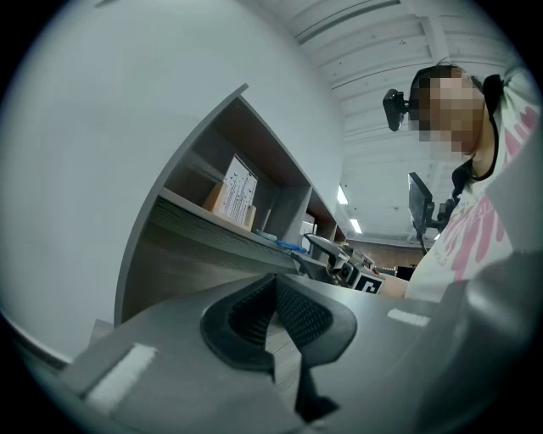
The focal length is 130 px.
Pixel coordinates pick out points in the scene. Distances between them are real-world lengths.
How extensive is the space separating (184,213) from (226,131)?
0.720ft

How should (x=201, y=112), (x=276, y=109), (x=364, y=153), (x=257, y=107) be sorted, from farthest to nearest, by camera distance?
1. (x=364, y=153)
2. (x=276, y=109)
3. (x=257, y=107)
4. (x=201, y=112)

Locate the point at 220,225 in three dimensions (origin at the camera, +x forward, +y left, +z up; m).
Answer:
(0.187, 0.081, -0.018)

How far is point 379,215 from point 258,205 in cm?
398.8

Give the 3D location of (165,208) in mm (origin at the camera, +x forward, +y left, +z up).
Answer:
(211, 215, 10)

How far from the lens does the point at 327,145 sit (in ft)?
2.736

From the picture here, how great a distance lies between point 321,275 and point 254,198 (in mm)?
284

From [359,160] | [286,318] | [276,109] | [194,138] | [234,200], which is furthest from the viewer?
[359,160]

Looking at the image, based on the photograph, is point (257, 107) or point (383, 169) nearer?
point (257, 107)

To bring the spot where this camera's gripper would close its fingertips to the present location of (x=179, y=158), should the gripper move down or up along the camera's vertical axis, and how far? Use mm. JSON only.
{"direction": "up", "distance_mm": 124}

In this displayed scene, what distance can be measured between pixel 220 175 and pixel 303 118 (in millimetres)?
622

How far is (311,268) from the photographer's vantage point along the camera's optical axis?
0.251 m

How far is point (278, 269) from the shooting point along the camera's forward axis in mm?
504

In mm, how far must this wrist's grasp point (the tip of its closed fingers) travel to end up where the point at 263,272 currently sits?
378

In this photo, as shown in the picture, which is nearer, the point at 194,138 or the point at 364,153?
the point at 194,138

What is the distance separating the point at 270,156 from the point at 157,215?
0.967 feet

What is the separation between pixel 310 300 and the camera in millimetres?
68

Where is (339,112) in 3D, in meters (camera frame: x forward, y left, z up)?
(1.169, -0.780, 1.183)

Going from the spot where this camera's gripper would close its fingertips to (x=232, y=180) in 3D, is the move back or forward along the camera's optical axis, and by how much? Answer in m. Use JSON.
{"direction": "forward", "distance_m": 0.136}

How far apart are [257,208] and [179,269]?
10.98 inches

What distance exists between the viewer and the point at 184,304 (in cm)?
5.4

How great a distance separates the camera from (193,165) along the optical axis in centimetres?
26.2

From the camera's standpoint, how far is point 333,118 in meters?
0.974

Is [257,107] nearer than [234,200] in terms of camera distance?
No

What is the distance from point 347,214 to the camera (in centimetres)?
363.5

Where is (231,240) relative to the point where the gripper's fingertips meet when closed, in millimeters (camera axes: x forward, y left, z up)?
(216, 118, -18)

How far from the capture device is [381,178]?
197.1 centimetres
